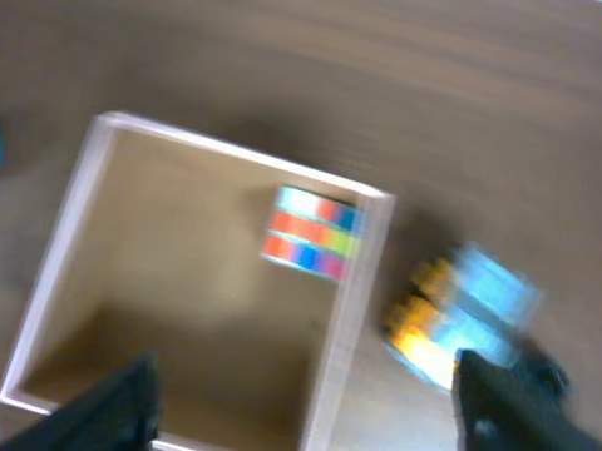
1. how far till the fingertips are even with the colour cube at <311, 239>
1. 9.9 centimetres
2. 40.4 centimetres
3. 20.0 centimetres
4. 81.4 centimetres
3
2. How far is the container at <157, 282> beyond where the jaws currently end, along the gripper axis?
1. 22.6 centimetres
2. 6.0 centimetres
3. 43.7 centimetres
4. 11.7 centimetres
1
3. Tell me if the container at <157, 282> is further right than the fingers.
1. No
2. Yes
1
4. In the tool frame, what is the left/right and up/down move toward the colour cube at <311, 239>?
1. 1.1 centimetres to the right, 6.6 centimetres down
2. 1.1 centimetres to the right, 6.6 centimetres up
1
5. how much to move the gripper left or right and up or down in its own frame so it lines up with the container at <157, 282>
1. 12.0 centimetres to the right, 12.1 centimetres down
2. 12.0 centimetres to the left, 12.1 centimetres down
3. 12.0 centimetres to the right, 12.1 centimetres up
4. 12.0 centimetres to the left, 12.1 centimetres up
2
